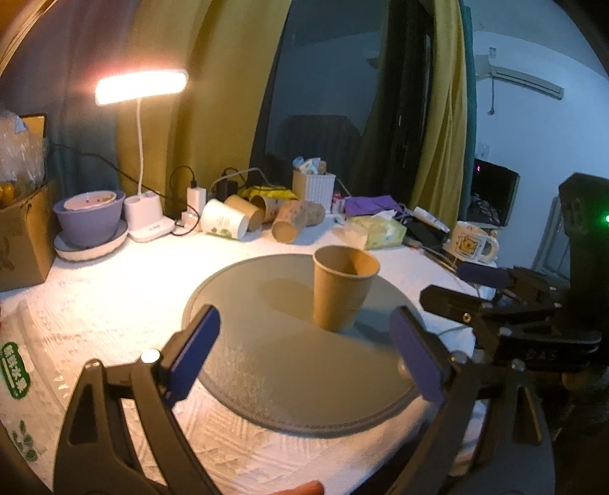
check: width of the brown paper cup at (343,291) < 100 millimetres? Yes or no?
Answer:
Yes.
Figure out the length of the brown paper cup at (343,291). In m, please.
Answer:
0.096 metres.
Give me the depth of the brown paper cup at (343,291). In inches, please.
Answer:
8.8 inches.
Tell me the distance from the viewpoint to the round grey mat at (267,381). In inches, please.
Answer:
7.3 inches.
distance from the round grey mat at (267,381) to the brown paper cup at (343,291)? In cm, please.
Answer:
11.3 centimetres.
